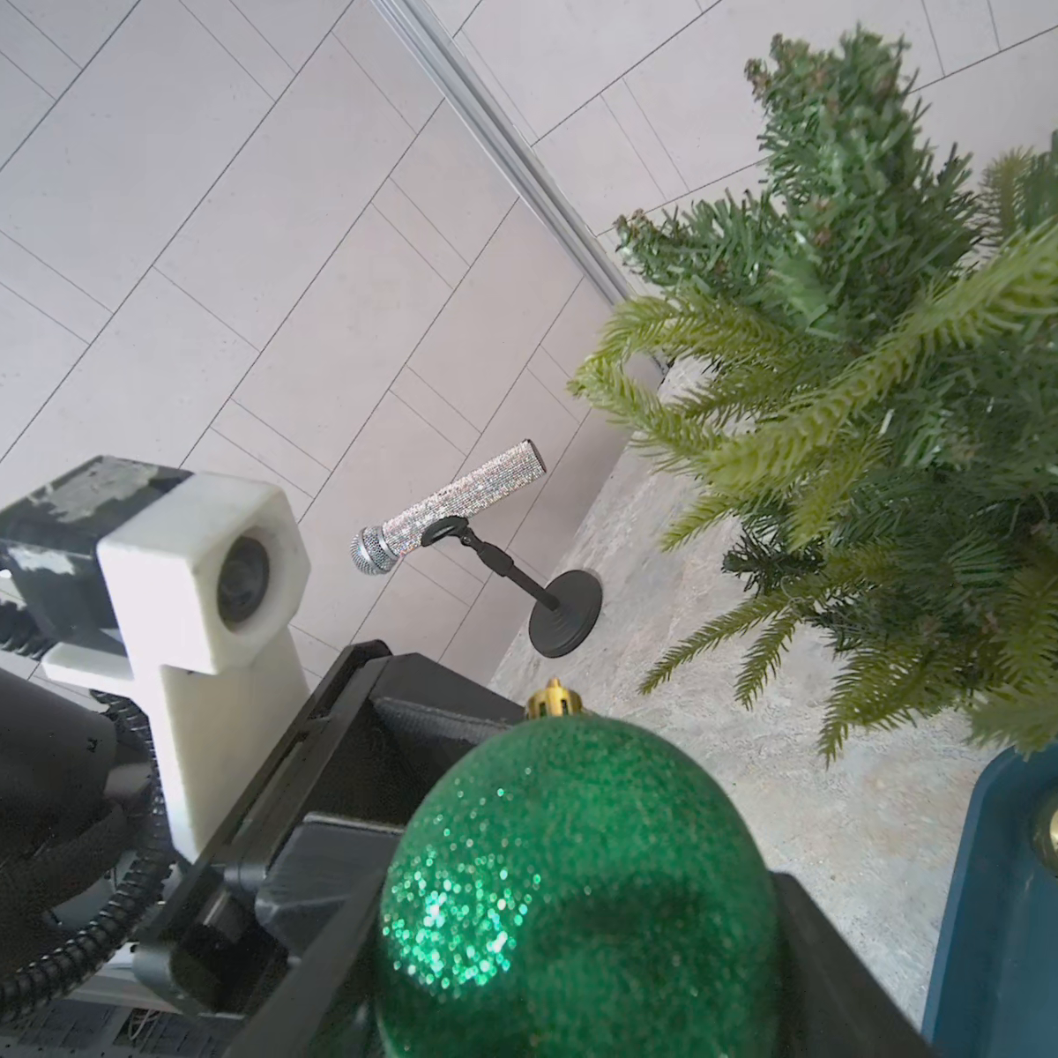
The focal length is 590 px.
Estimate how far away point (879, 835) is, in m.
0.413
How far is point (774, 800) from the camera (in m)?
0.475
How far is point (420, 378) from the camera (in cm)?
76.2
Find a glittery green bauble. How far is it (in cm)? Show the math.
Location: (577, 901)
Edges: (385, 886), (771, 886)
Apparent size = 771 - 385 = 386 px
Physical size ≈ 5.6 cm
Depth = focal length · physical size / apparent size = 590 · 5.6 / 386 = 8.6 cm
